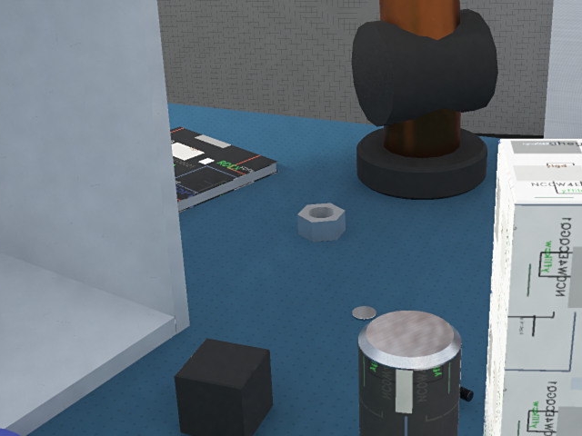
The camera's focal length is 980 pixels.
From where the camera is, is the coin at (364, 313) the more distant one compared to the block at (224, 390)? Yes.
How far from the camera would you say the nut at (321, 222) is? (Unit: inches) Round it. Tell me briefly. Along the camera's viewing axis, the nut at (321, 222) is 35 in out.
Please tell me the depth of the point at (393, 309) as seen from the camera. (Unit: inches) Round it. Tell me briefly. The distance between the lens and the point at (393, 309) is 31 in.
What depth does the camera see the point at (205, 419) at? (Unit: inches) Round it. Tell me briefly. Looking through the camera, the point at (205, 419) is about 25 in away.
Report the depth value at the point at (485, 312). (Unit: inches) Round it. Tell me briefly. The camera is separated from the point at (485, 312) by 30 in.
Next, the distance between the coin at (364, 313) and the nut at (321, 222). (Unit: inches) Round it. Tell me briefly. Straight-line distance, the coin at (364, 313) to the nut at (321, 222): 5 in.
